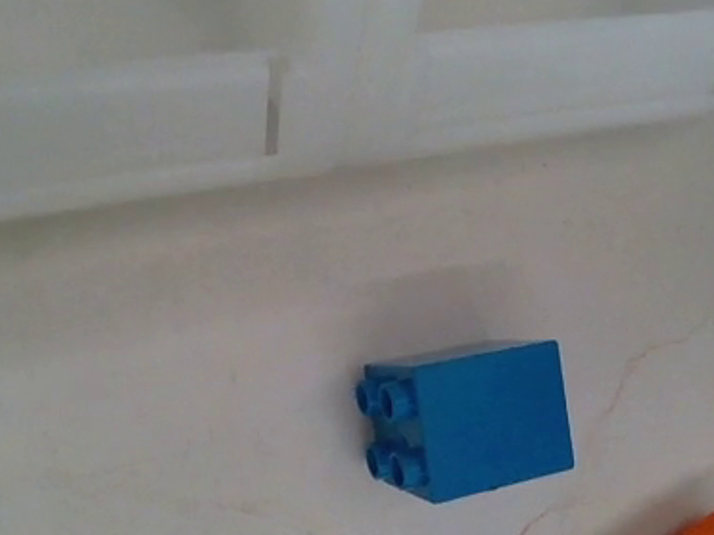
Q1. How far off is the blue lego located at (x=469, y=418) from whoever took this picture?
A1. Along the camera's viewing axis, the blue lego located at (x=469, y=418) is 172 millimeters out.

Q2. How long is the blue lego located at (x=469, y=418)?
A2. In real life, the blue lego located at (x=469, y=418) is about 48 millimeters long.

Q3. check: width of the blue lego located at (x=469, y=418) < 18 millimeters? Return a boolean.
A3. False

